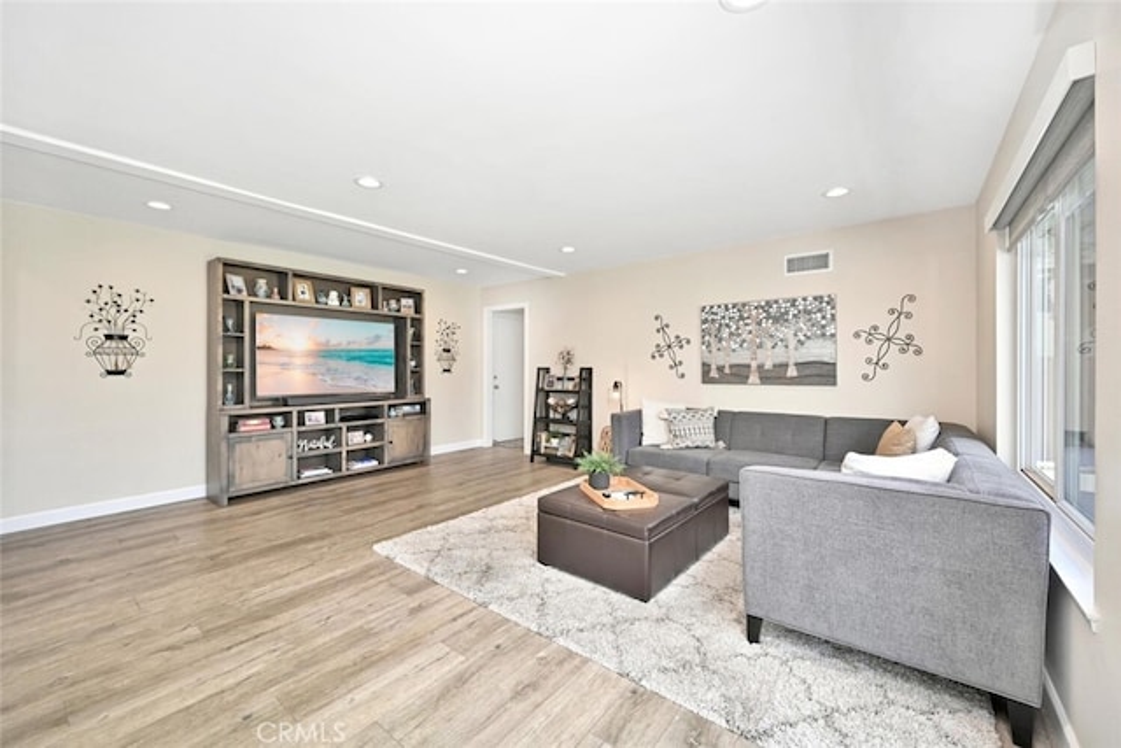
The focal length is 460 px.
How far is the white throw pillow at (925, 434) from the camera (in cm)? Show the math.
Edges: (922, 415), (922, 451)
Real span: about 23.3 cm
Apparent span = 451 - 415 = 36 px
Distance = focal length * real span / apparent span = 460 * 23.3 / 36 = 297.7 cm
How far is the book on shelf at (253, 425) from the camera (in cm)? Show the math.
Edges: (235, 426), (272, 423)
Real span: about 34.2 cm
Apparent span = sqrt((272 - 235)^2 + (426 - 423)^2) = 37 px
Distance = focal length * real span / apparent span = 460 * 34.2 / 37 = 425.2 cm
